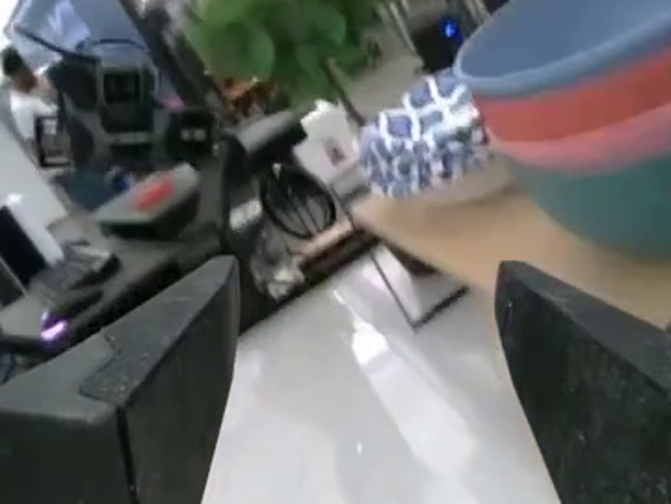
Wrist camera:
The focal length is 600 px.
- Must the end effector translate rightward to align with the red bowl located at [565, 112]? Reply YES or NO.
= YES
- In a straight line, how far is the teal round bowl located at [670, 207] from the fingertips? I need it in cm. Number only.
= 20.1
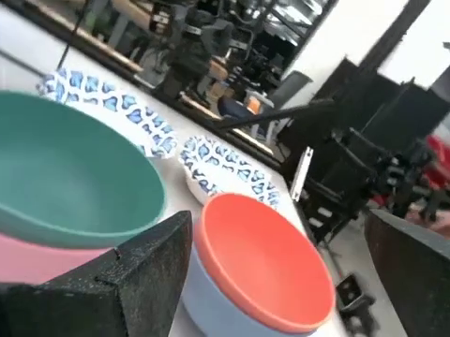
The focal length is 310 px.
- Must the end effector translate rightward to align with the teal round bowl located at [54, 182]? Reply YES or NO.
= NO
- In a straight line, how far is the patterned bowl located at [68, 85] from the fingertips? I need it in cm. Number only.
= 38.8
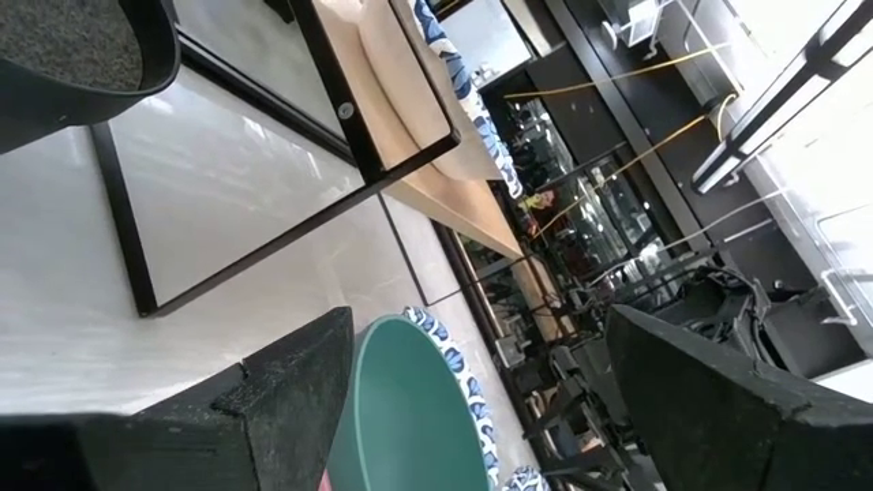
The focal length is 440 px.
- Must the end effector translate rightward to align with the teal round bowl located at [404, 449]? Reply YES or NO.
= NO
